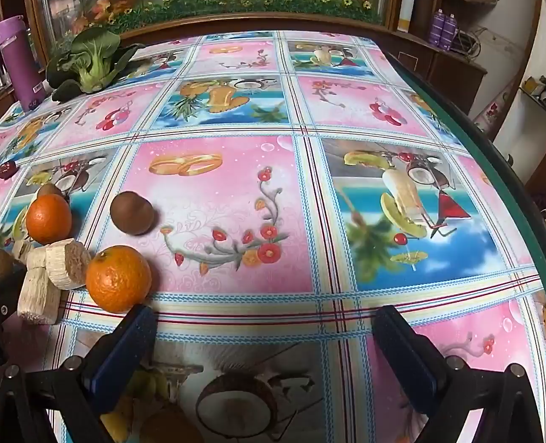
Could you estimate how much farther the point at x=80, y=165 is from the camera than the point at x=70, y=284? In mm, please.
=> 76 millimetres
Nearer to camera: the point at x=159, y=168, or the point at x=298, y=409?
=> the point at x=298, y=409
If I drew a straight line from the point at x=298, y=409 to the point at x=70, y=284, how long would it be? In mm, please.
=> 121 millimetres
closest to cam between the point at x=164, y=332 and the point at x=281, y=154?
=> the point at x=164, y=332
